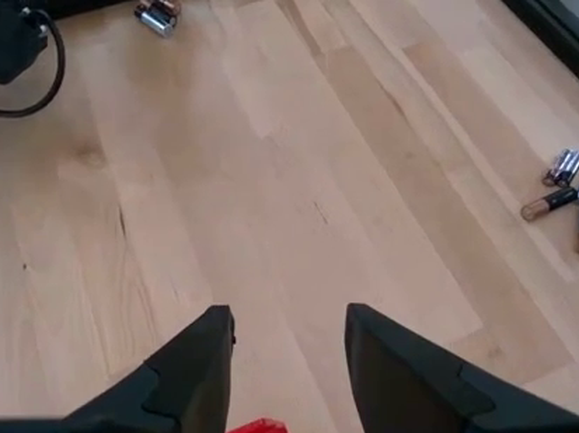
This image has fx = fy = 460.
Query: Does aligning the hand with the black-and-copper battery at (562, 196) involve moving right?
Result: Yes
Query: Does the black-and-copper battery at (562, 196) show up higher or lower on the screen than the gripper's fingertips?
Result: Higher
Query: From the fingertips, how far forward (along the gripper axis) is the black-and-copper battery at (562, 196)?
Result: 288mm
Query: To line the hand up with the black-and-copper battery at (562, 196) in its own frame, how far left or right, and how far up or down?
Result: Right 261mm / down 38mm
